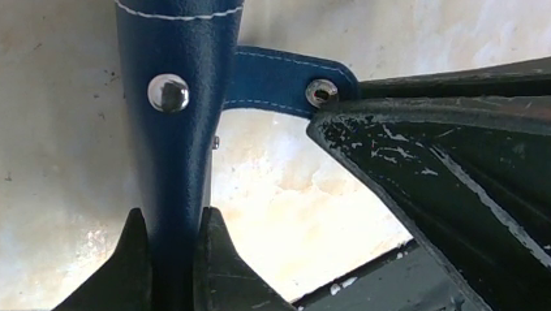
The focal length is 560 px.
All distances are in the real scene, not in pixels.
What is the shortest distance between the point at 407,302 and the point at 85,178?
23.3 centimetres

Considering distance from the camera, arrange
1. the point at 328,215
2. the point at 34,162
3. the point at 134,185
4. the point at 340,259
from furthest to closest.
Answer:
the point at 340,259
the point at 328,215
the point at 134,185
the point at 34,162

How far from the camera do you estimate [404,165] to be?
0.159 meters

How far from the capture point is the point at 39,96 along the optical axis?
139 millimetres

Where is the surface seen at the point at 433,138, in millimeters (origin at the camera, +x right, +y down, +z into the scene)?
(39, -4, 152)

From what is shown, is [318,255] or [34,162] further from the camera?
[318,255]

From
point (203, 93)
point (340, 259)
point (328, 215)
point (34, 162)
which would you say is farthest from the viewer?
point (340, 259)

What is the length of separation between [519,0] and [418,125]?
0.156 metres

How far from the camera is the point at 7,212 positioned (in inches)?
5.80

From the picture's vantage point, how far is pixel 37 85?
13.7 centimetres

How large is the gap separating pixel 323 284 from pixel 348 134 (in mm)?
133

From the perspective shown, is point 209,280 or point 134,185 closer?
point 209,280

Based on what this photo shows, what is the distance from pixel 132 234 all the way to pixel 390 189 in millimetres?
78

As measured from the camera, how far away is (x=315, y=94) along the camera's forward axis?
16.5 cm

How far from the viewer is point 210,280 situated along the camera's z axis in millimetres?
94

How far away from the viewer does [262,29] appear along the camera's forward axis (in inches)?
7.10

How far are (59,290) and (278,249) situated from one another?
0.516 ft

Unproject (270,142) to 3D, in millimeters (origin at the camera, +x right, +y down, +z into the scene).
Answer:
(-3, -5, 207)

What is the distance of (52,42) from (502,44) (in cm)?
21.9

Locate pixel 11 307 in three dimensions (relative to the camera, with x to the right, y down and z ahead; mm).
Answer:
(-81, 47, 162)

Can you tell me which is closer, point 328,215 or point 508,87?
point 508,87

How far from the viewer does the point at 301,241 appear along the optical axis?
0.247 meters

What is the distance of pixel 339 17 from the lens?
20.1 cm
